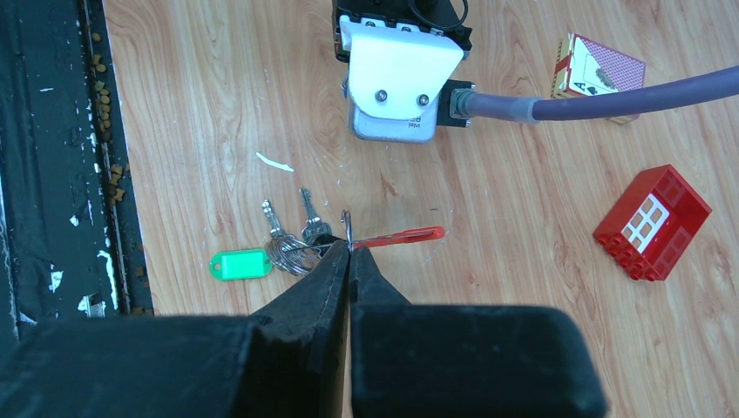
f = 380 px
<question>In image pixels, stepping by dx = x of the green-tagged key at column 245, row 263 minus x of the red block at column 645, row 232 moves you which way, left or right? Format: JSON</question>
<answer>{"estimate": "left"}</answer>
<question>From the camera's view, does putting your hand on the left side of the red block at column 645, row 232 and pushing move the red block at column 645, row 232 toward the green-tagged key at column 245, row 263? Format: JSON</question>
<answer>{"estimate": "no"}</answer>
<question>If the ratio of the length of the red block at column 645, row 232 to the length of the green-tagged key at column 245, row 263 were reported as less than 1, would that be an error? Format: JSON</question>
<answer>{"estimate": "yes"}</answer>
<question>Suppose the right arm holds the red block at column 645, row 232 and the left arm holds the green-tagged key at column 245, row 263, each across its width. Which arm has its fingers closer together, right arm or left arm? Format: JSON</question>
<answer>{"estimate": "left arm"}</answer>
